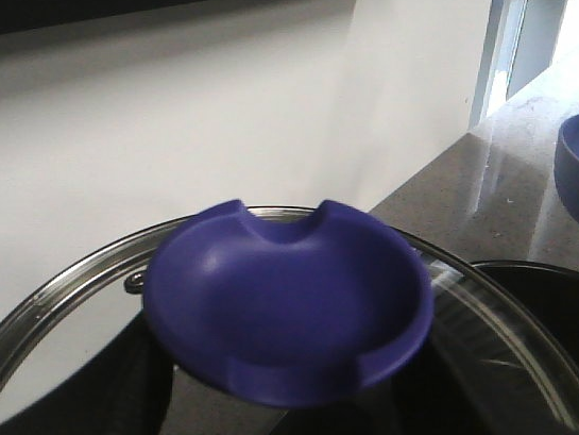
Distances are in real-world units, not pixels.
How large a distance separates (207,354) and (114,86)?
0.257m

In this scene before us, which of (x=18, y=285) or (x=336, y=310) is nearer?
(x=336, y=310)

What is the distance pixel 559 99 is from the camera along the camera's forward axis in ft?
3.368

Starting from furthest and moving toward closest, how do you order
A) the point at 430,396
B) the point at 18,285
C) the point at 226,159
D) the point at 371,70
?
the point at 371,70 > the point at 226,159 > the point at 18,285 > the point at 430,396

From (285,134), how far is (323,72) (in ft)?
0.237

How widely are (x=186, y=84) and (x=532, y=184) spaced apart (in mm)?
561

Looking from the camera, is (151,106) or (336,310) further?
(151,106)

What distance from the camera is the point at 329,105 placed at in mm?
510

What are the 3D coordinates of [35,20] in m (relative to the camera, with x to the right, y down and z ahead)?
(-0.098, -0.076, 0.200)

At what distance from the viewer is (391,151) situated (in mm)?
668

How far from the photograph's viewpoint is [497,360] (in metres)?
0.158

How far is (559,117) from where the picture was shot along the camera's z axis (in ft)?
3.100

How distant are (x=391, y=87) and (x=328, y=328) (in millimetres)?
547

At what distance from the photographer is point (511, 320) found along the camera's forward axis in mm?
164

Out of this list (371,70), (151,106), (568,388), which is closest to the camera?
(568,388)

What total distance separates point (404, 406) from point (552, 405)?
6.9cm

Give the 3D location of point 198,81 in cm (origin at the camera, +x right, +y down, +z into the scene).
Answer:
(-6.3, -9.4, 35.9)

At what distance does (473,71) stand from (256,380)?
2.728 ft

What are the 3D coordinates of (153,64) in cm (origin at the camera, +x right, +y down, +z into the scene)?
(-8.5, -9.5, 32.4)

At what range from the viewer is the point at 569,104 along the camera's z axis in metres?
1.004

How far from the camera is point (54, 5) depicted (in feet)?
0.666

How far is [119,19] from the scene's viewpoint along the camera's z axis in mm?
292

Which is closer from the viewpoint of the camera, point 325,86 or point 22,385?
point 22,385
